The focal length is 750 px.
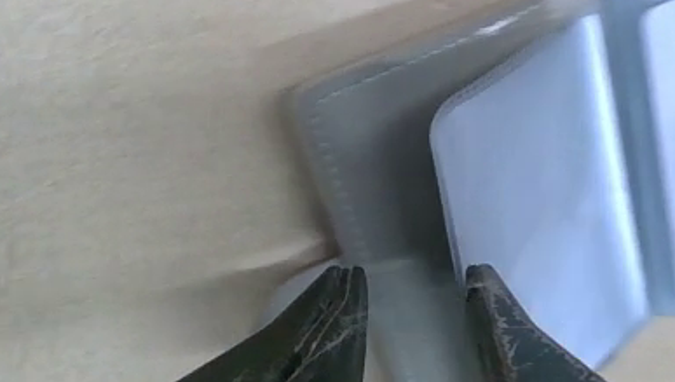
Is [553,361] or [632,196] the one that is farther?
[632,196]

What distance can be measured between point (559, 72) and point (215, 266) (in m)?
0.085

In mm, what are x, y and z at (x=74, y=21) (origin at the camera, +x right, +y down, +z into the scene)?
(-45, -30, 138)

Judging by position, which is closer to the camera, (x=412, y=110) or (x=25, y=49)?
(x=25, y=49)

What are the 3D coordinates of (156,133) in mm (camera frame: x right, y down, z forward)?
(-34, -11, 150)

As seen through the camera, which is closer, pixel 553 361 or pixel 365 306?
pixel 553 361

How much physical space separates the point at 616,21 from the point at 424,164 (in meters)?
0.054

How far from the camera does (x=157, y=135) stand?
0.150 meters

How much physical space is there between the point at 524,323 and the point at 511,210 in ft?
0.204

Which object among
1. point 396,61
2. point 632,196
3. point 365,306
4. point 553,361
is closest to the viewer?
point 553,361

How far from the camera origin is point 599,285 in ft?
0.603

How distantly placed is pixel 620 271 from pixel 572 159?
0.037 m

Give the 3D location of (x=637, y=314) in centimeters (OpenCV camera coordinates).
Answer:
(8.1, 3.4, 19.5)

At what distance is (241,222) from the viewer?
16.2 cm

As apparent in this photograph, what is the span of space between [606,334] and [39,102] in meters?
0.143

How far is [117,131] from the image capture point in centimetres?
14.8

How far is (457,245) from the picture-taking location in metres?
0.162

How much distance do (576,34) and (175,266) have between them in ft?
0.326

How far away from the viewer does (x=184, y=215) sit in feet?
0.518

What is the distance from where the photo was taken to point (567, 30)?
16.0 cm

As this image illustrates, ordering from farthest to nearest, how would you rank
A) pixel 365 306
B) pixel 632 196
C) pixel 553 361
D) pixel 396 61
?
pixel 632 196, pixel 396 61, pixel 365 306, pixel 553 361

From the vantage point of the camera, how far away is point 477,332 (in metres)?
0.111

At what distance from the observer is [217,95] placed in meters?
0.149
